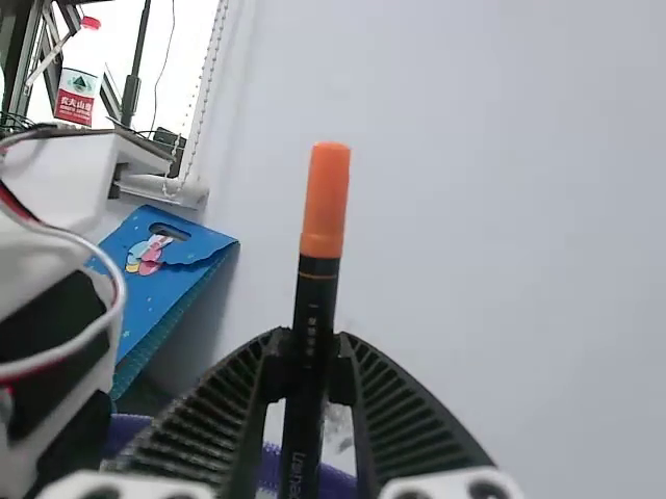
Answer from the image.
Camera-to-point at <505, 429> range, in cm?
Depth: 40.0 centimeters.
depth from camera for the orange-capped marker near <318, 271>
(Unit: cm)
12.5 centimeters.
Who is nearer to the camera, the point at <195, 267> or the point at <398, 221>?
It's the point at <398, 221>.
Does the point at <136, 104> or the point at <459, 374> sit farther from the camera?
The point at <136, 104> is more distant.
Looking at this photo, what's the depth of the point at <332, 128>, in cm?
52.4 centimeters.
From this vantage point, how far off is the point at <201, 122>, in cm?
Approximately 63.2 centimeters.
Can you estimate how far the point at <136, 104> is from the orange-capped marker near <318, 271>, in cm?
That's roughly 89.9 centimeters.
